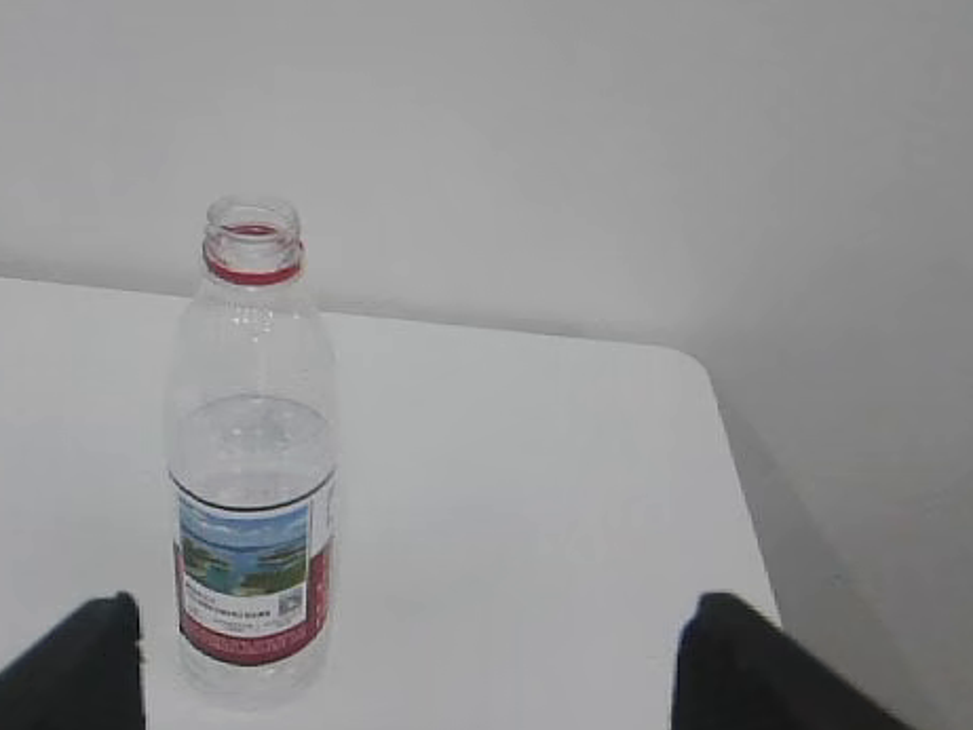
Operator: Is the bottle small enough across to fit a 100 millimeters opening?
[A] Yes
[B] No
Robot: [A]
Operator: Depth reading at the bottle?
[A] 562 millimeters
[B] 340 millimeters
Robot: [B]
